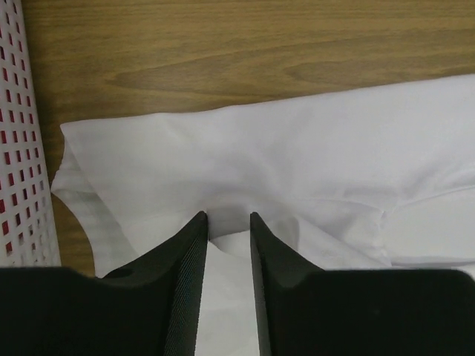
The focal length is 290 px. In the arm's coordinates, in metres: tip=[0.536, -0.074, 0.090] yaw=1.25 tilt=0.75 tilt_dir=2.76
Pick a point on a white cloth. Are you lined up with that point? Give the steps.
White cloth: pixel (358, 176)
Going straight down, the gripper lands at: (226, 196)
Offset right in the picture ≈ 0.099 m
Offset up in the picture ≈ 0.014 m
Picture right, in the arm's axes = (cos(yaw), sin(yaw)) = (cos(1.25), sin(1.25)) = (0.315, 0.949)
Picture up, in the arm's axes = (-sin(yaw), cos(yaw)) = (-0.949, 0.315)
Move = offset right · picture right + offset up · picture up = 0.099 · (0.315, 0.949) + 0.014 · (-0.949, 0.315) = (0.018, 0.098) m
Target = tip + move = (0.536, -0.074) + (0.018, 0.098) = (0.554, 0.024) m
Distance to move = √(0.018² + 0.098²) = 0.100 m
Lined up (within 0.02 m)? 0.100 ≥ 0.02, so no
